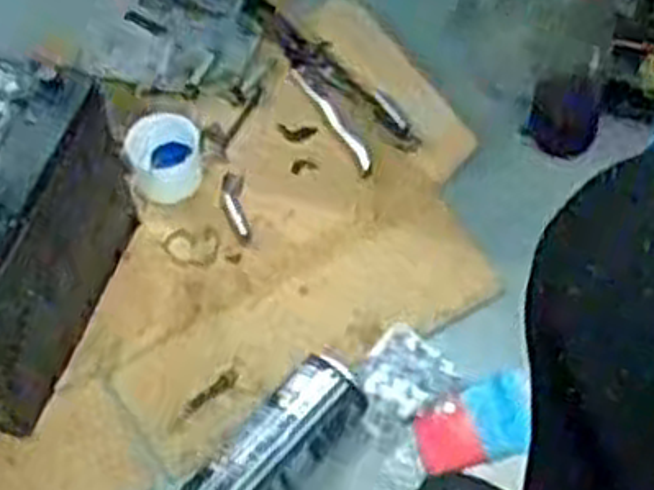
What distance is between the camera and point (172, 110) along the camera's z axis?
3.738 ft

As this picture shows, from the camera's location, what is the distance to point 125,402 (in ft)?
3.31

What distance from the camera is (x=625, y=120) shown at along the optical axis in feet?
3.73

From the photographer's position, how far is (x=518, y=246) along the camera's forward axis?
3.556ft

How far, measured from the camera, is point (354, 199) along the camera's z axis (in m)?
1.11

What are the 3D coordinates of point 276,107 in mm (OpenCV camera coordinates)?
(-48, -131, 1160)

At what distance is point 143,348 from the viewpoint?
1.03m

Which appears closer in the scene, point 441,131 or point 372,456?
point 372,456

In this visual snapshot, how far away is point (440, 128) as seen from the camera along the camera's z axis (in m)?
1.12

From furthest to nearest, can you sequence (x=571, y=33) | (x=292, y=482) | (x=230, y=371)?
(x=571, y=33) > (x=230, y=371) > (x=292, y=482)

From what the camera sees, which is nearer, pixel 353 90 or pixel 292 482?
pixel 292 482

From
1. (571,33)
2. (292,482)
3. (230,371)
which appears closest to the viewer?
(292,482)

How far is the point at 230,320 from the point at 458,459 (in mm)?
228

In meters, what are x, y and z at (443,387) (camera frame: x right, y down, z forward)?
(0.096, 0.117, 1.003)

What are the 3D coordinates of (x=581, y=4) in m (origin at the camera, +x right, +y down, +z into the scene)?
(0.235, -0.223, 1.119)

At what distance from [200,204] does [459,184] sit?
23.6cm

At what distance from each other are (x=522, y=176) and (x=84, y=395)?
43.6cm

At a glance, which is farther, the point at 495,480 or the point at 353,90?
the point at 353,90

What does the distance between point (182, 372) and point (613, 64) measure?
0.49 metres

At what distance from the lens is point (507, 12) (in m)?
1.16

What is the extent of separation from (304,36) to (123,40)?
0.592 ft

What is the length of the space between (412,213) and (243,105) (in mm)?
200

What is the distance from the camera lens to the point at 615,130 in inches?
44.91
